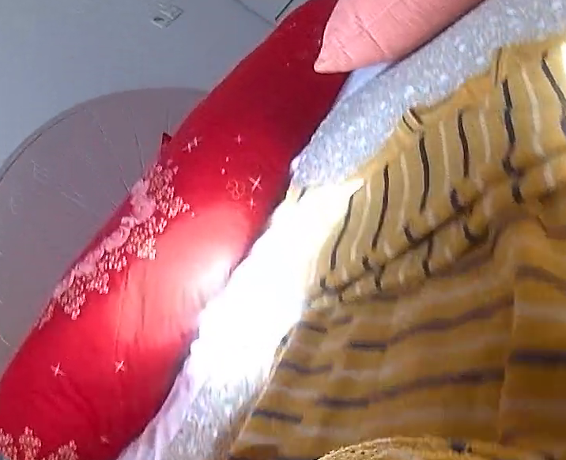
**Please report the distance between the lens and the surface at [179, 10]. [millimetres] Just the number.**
2079

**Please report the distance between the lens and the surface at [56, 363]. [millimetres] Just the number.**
655

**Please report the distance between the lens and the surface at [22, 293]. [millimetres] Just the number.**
1415

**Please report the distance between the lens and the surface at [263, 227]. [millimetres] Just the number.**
811

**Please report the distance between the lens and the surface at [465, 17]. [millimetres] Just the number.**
575

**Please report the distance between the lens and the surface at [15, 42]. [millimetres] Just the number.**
1627

